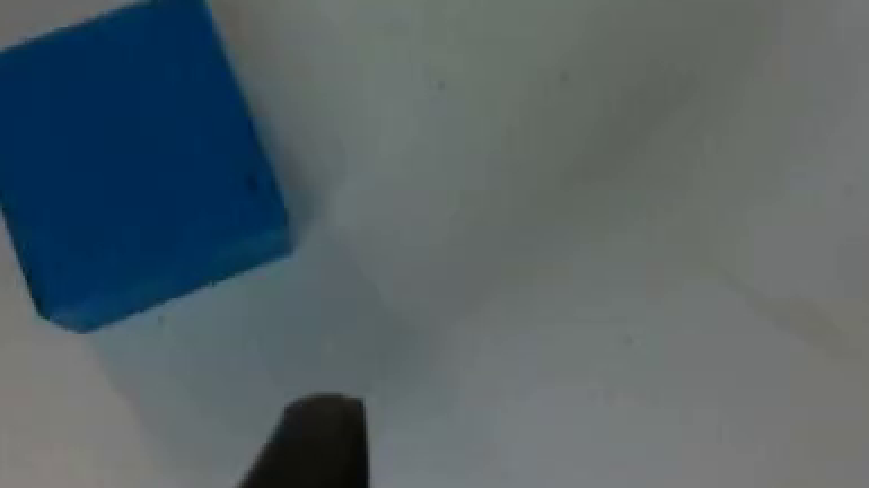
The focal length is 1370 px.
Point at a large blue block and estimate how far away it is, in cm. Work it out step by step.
Location: (129, 172)
Opposite edges: (0, 207), (250, 116)
Apparent span = √((250 − 0)² + (207 − 116)²) = 266 px
Real span ≈ 4.9 cm
Distance = focal length × real span / apparent span = 1370 × 4.9 / 266 = 25.2 cm
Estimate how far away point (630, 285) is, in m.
0.307
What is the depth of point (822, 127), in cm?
32.1
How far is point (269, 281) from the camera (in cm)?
29.9
